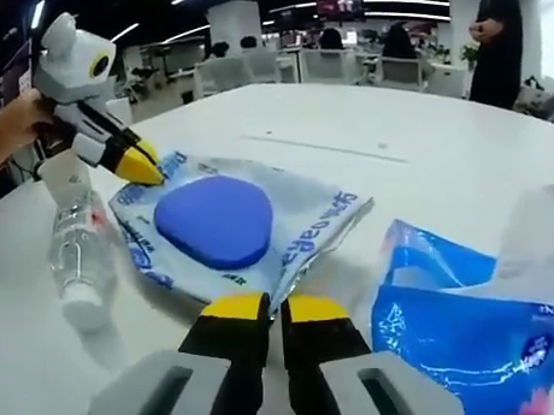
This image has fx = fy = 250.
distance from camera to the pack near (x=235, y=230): 7.0 inches
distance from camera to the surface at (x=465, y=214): 8.3 inches
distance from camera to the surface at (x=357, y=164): 12.8 inches
